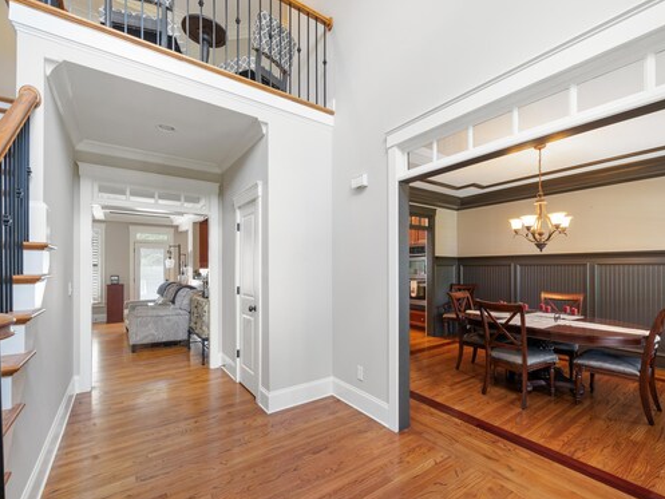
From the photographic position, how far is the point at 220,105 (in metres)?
2.90

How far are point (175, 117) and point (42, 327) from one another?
194 centimetres

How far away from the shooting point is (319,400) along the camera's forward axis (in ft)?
10.4

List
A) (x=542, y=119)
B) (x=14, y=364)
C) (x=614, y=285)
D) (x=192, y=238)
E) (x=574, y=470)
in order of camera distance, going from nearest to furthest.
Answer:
(x=14, y=364), (x=574, y=470), (x=542, y=119), (x=614, y=285), (x=192, y=238)

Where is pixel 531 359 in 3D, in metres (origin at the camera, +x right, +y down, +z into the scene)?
(1.86, 1.02, 2.89)

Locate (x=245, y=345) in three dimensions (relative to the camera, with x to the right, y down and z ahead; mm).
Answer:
(-911, 1041, 3604)

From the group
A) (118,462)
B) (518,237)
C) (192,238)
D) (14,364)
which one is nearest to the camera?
(14,364)

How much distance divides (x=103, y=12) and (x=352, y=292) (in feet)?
9.89

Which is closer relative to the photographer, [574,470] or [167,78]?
[574,470]

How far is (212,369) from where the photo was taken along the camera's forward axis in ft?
14.1

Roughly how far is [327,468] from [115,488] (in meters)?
1.25

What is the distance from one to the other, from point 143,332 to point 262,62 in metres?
4.20

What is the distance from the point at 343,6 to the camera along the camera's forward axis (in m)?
3.41

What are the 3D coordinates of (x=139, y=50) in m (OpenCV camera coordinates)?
(-1.37, -1.43, 2.56)

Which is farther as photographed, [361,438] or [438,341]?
[438,341]

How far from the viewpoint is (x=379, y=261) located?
9.12 ft

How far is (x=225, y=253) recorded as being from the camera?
429 centimetres

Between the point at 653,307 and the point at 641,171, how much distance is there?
5.68 ft

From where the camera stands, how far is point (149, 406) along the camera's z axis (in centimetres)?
320

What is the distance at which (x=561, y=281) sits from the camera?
4.82 m

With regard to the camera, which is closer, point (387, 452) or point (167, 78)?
point (387, 452)

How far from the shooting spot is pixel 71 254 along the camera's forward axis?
3496mm

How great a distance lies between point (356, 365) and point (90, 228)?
10.5 feet
